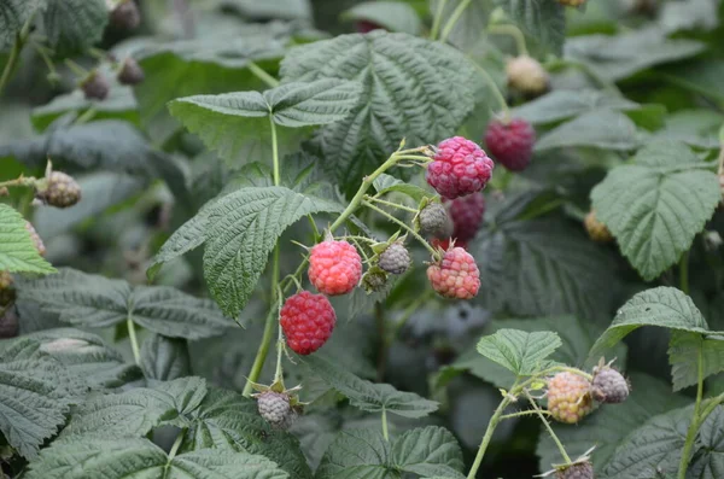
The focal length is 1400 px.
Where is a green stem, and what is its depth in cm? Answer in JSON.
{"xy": [402, 226], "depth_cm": 45.3}
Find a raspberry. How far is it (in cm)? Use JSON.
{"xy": [459, 168], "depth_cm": 44.8}
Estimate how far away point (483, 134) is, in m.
0.626
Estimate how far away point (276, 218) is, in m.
0.454
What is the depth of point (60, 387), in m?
0.470
